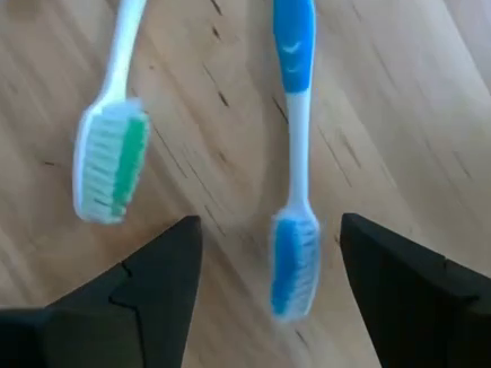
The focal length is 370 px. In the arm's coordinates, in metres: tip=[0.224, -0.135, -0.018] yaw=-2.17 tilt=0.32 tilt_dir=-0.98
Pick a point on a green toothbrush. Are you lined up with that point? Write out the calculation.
Green toothbrush: at (114, 131)
Spot straight below the gripper: (277, 226)
Gap right in the image: about -0.044 m
Gap up in the image: about 0.028 m
Image right, in the arm's axes = (cos(yaw), sin(yaw)) = (cos(-2.17), sin(-2.17)) = (-0.564, -0.826)
Image up, in the arm's axes = (-sin(yaw), cos(yaw)) = (0.826, -0.564)
Move = gap right * image right + gap up * image up = -0.044 * (-0.564, -0.826) + 0.028 * (0.826, -0.564) = (0.048, 0.021) m
Target = tip + move = (0.224, -0.135) + (0.048, 0.021) = (0.272, -0.114) m
Distance to move = sqrt(0.048^2 + 0.021^2) = 0.052 m
Lined up (within 0.02 m)? 0.052 >= 0.02, so no
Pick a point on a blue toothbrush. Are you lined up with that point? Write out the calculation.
Blue toothbrush: at (294, 131)
Spot straight below the gripper: (277, 226)
Gap right in the image: about 0.003 m
Gap up in the image: about 0.029 m
Image right, in the arm's axes = (cos(yaw), sin(yaw)) = (cos(-2.17), sin(-2.17)) = (-0.564, -0.826)
Image up, in the arm's axes = (-sin(yaw), cos(yaw)) = (0.826, -0.564)
Move = gap right * image right + gap up * image up = 0.003 * (-0.564, -0.826) + 0.029 * (0.826, -0.564) = (0.022, -0.019) m
Target = tip + move = (0.224, -0.135) + (0.022, -0.019) = (0.246, -0.154) m
Distance to move = sqrt(0.022^2 + (-0.019)^2) = 0.029 m
Lined up (within 0.02 m)? 0.029 >= 0.02, so no
